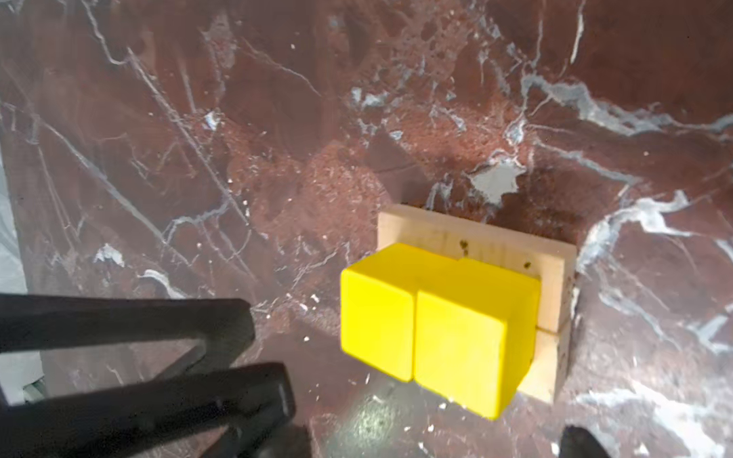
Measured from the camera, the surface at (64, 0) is 350 millimeters away.
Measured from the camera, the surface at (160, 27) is 278 millimeters away.
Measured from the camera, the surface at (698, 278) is 126 millimeters away.
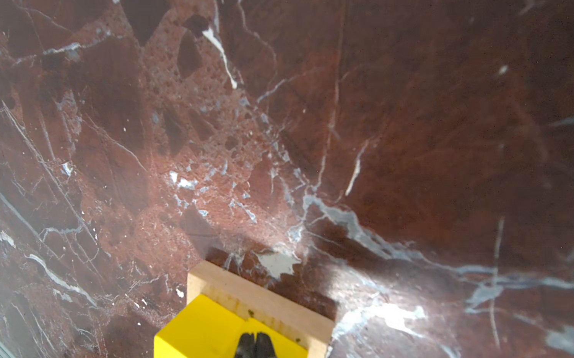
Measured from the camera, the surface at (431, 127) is 92 millimeters away.
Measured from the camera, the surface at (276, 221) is 119 millimeters away.
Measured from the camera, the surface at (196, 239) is 141 millimeters away.
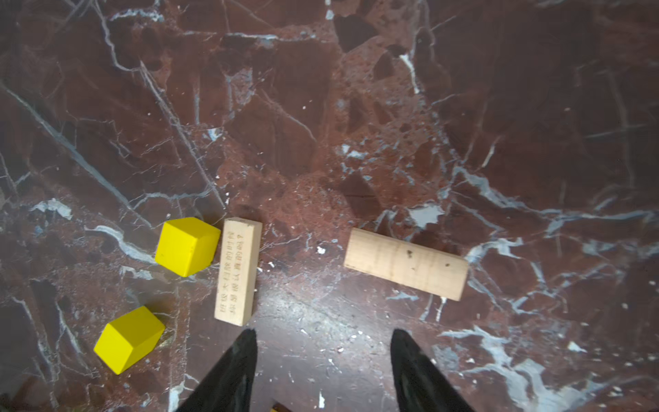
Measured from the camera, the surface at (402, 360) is 80 millimeters away.
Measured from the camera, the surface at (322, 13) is 168 millimeters away.
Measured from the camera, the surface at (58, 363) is 244 millimeters away.
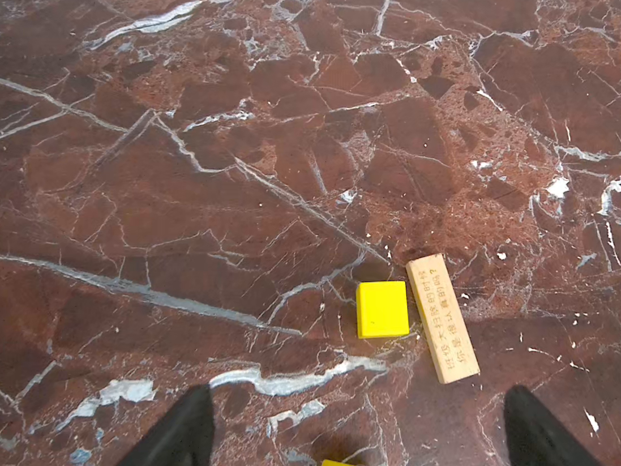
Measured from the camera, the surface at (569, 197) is 284 millimeters away.
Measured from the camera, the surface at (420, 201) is 289 millimeters away.
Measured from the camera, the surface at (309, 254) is 283 millimeters away.
